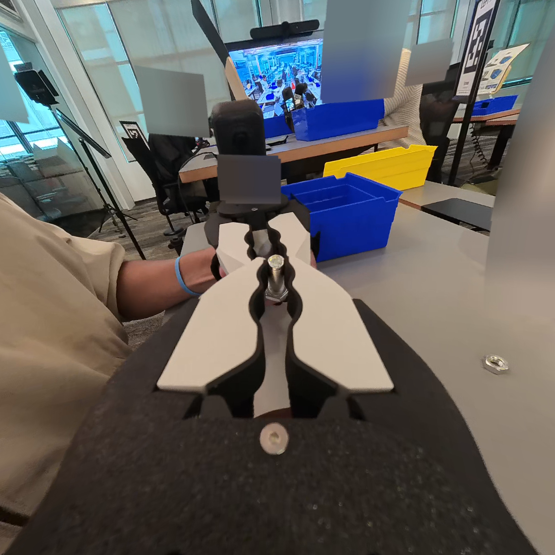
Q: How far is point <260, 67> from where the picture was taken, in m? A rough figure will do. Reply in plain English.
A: In this image, the depth of point <260, 67> is roughly 3.1 metres.
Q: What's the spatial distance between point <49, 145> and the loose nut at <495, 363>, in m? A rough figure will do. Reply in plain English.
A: The real-world distance between point <49, 145> and the loose nut at <495, 363> is approximately 5.2 metres.
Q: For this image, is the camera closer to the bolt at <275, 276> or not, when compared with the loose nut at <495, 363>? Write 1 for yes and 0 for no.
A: 1
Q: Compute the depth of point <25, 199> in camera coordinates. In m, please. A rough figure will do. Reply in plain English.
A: The camera depth at point <25, 199> is 3.2 metres.
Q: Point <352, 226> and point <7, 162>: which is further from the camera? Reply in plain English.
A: Checking point <352, 226> against point <7, 162>, the farther from the camera turns out to be point <7, 162>.
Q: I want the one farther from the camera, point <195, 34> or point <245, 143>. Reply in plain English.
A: Comparing point <195, 34> with point <245, 143>, the object at greater depth is point <195, 34>.
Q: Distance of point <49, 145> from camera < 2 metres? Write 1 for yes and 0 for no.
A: 0
